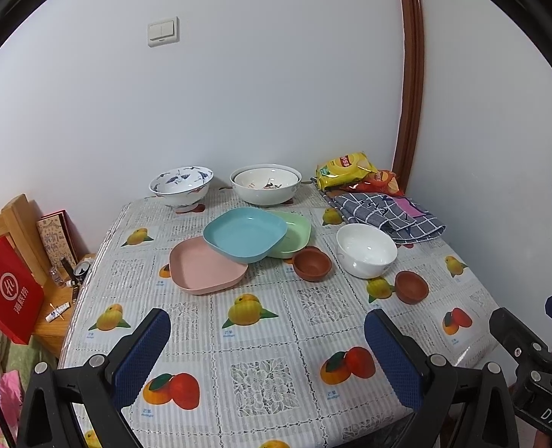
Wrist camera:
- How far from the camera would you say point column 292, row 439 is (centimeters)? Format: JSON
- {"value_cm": 18.7}
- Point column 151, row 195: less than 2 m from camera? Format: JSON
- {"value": true}
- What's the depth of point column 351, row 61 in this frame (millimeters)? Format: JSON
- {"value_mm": 599}
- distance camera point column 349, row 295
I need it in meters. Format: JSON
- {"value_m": 0.383}
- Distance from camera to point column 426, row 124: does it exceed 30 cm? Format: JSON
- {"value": true}
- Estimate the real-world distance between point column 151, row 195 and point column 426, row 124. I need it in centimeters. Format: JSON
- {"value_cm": 97.7}
